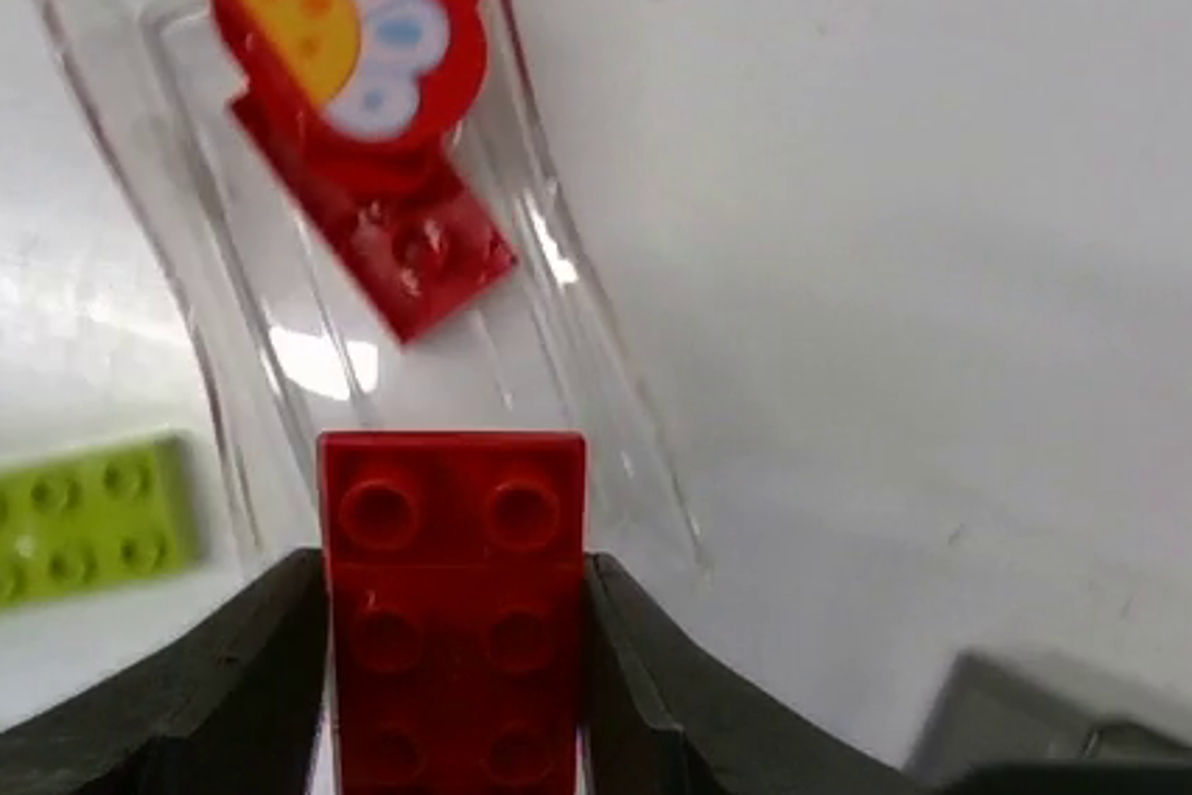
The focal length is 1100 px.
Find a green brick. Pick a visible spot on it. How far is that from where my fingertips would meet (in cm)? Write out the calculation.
Where the fingertips would meet: pixel (448, 578), depth ≈ 14.9 cm
Green brick: pixel (90, 522), depth ≈ 24.1 cm
Forward = object depth - fingertip depth = 24.1 - 14.9 = 9.2 cm
Right of the fingertips ≈ -8.2 cm
Down from the fingertips ≈ 0.0 cm
Distance = sqrt(forward^2 + right^2 + down^2) = sqrt(9.2^2 + (-8.2)^2 + 0.0^2) = 12.3 cm
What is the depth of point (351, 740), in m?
0.141
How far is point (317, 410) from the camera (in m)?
0.259
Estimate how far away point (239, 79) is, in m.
0.254
